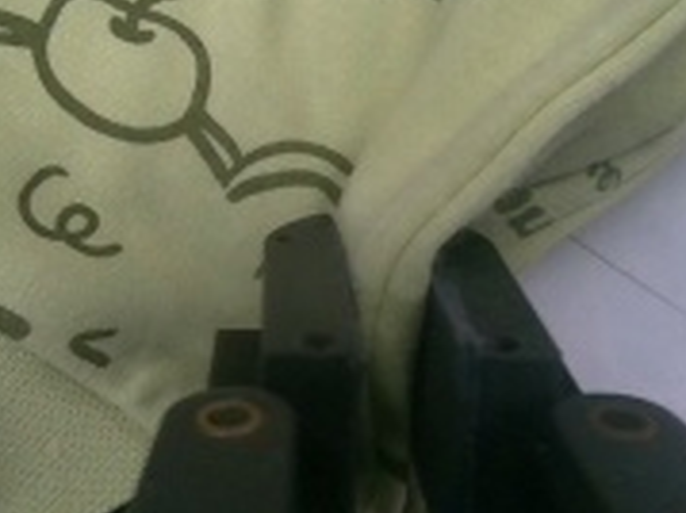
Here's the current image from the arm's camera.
> Depth of the spot at (331, 507) from the viewer in centimeters? Return JSON.
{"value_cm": 7.7}
> Judge whether the spot at (396, 231) lies more than 20 cm away from the camera. Return JSON.
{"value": false}
> Between the spot at (561, 266) and the spot at (354, 97), what's closest to the camera? Return JSON.
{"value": "spot at (354, 97)"}
> depth from camera for the spot at (105, 197)
Answer in centimeters. Return JSON.
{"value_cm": 8.7}
